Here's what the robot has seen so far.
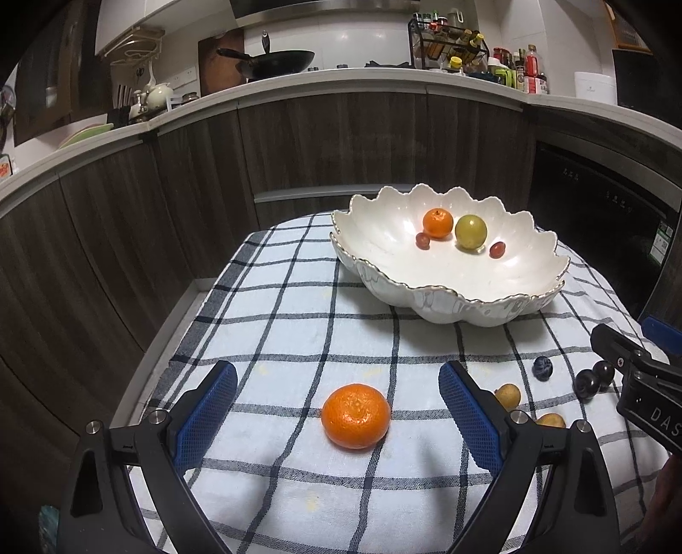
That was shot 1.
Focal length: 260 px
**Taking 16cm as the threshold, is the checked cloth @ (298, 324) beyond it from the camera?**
Yep.

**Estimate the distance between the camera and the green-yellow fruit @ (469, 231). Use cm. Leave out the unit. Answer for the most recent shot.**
31.3

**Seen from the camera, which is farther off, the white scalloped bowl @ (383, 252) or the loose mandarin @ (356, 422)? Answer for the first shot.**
white scalloped bowl

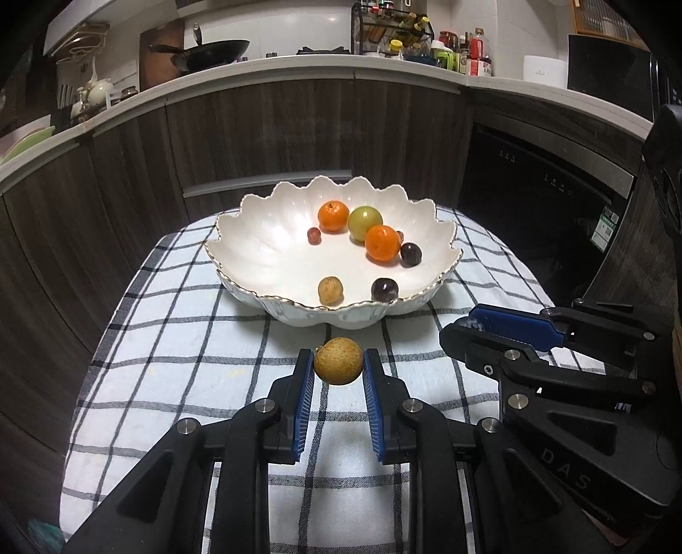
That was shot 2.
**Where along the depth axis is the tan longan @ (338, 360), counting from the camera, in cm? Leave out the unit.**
11.1

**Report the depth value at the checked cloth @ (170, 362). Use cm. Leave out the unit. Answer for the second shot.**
21.4

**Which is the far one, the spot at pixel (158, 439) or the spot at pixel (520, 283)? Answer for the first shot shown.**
spot at pixel (520, 283)

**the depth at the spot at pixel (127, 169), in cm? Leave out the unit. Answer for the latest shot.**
62.8

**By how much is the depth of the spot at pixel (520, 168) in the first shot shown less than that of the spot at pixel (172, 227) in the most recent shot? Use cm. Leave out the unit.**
13.5

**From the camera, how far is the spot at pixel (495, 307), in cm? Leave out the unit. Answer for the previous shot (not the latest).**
17.1

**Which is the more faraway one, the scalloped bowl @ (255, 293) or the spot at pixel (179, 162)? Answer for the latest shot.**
spot at pixel (179, 162)

